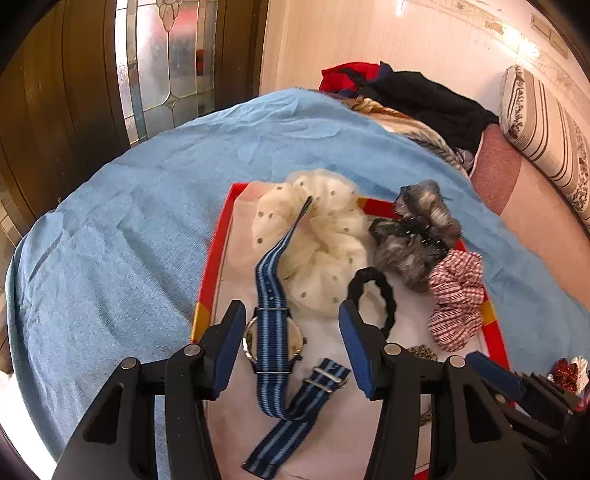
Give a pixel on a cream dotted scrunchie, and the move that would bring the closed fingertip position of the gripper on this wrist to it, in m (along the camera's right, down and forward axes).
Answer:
(314,240), offset (0.016, -0.040, 0.037)

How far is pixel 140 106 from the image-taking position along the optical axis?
1.561 feet

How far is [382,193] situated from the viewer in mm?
289

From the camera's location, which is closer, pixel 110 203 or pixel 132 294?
pixel 132 294

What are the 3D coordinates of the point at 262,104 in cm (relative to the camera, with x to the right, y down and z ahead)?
(-6.8, -31.2, 42.2)

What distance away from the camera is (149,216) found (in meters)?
0.203

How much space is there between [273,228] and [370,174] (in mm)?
236

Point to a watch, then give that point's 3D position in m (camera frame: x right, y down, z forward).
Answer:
(273, 335), at (-0.012, 0.056, 0.136)

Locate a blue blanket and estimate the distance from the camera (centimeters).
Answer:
[122,221], 19.1 centimeters

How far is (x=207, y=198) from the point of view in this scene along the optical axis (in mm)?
228

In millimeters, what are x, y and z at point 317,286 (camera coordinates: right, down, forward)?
(17, 27, 154)

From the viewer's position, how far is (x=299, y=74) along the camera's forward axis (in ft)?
2.508

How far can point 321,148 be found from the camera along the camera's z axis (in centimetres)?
34.8

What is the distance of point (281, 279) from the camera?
151 millimetres

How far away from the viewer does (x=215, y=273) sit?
0.161 meters

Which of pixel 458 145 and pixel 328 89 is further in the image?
pixel 328 89

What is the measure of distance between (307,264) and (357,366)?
86 mm

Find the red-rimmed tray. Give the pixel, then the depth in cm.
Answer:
[211,273], 15.5 cm

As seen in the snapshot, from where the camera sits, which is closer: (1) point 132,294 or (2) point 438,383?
(2) point 438,383

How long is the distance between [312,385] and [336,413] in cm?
3.0

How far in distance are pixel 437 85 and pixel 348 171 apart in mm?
514
